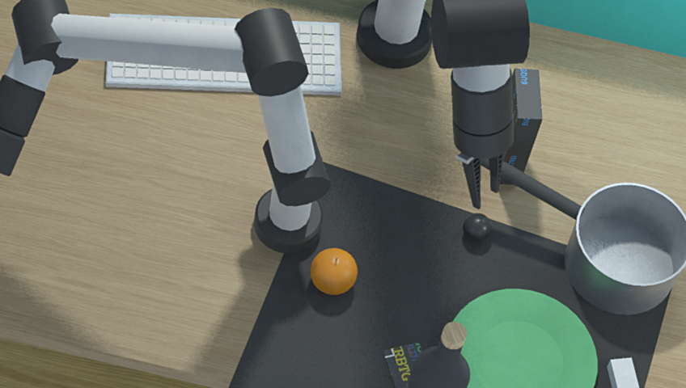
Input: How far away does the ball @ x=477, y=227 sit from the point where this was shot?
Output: approximately 2.70 m
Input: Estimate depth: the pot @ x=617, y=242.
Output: approximately 2.75 m
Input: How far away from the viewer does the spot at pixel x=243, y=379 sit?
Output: approximately 2.58 m
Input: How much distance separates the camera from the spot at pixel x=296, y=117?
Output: approximately 2.41 m
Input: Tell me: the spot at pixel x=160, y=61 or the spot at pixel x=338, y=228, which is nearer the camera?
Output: the spot at pixel x=160, y=61
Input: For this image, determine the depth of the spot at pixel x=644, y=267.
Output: approximately 2.74 m
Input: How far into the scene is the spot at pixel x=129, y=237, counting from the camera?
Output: approximately 2.68 m
